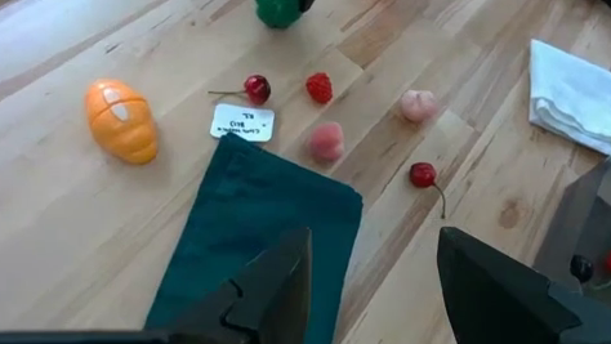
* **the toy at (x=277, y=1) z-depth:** 384 millimeters
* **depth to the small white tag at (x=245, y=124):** 362 millimeters
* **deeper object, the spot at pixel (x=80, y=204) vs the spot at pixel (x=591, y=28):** The spot at pixel (x=591, y=28)
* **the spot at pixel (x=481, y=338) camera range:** 77 millimeters
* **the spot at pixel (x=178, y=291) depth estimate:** 289 millimeters
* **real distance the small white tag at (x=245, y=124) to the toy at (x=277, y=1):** 119 millimeters
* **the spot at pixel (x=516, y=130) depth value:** 427 millimeters
